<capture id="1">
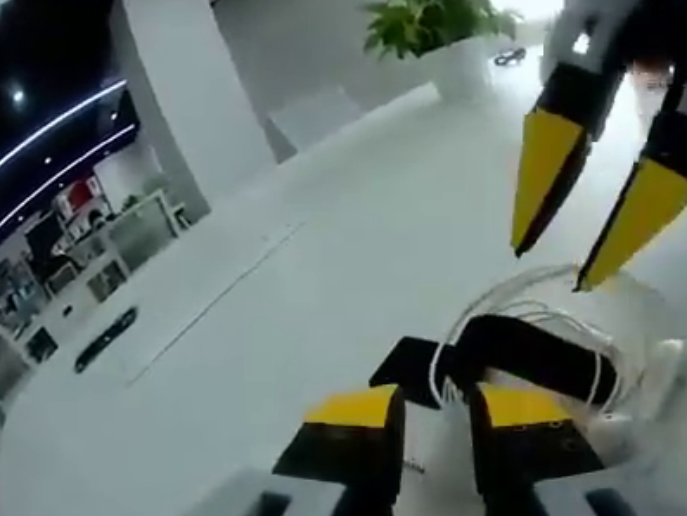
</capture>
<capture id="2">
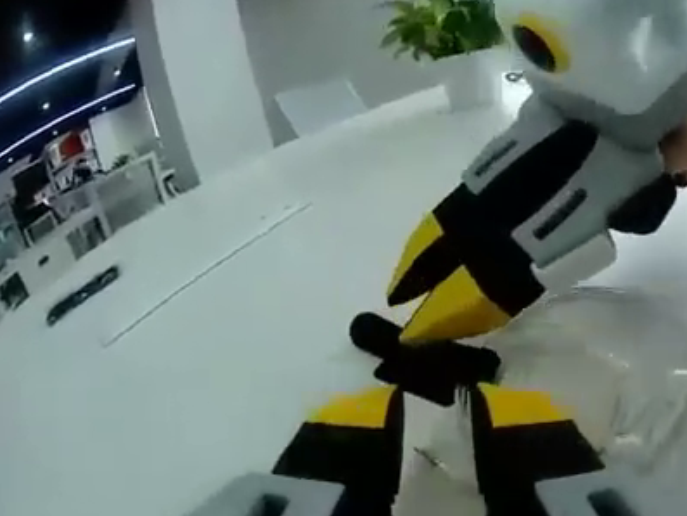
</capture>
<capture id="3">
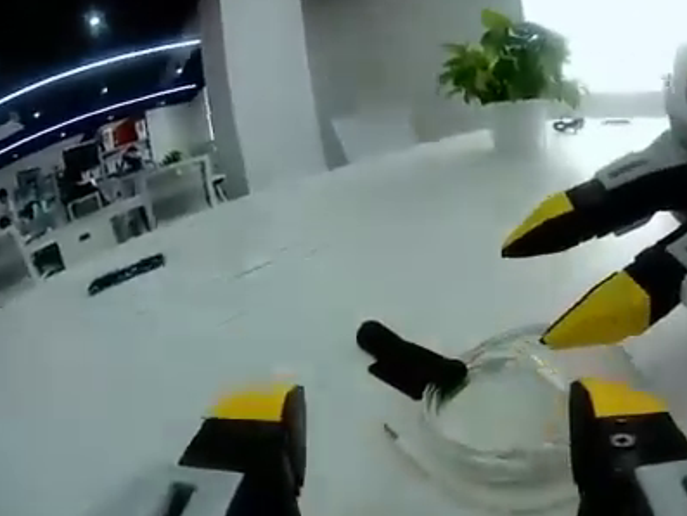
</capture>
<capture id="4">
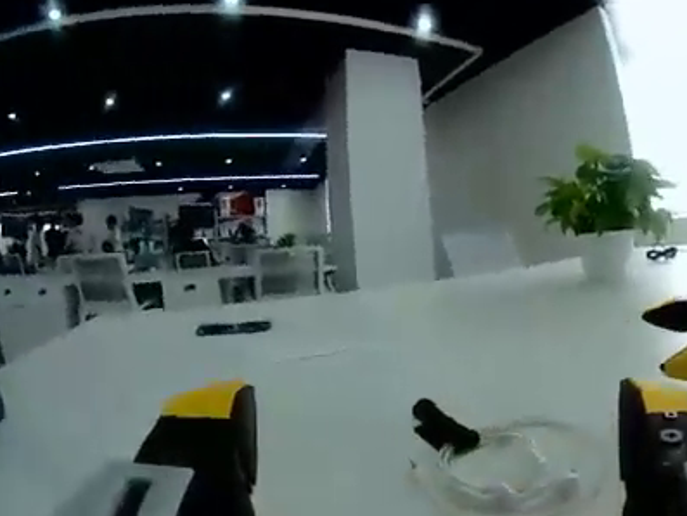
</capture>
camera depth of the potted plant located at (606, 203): 0.656 m.
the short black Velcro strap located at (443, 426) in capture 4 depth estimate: 0.254 m.
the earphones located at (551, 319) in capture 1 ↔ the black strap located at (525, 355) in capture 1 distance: 0.026 m.
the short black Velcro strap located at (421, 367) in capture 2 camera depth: 0.154 m.
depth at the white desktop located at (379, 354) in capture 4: 0.483 m.
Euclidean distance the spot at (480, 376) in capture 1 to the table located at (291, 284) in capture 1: 0.201 m.
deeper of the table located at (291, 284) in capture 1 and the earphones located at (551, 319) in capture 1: The table.
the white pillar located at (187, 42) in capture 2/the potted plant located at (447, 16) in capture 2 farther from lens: The white pillar.
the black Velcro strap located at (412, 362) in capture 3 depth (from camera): 0.200 m.
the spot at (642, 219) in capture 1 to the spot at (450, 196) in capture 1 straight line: 0.231 m.
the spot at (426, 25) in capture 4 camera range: 2.428 m.
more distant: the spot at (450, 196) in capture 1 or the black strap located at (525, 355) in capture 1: The spot at (450, 196) in capture 1.
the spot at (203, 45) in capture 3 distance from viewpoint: 2.508 m.
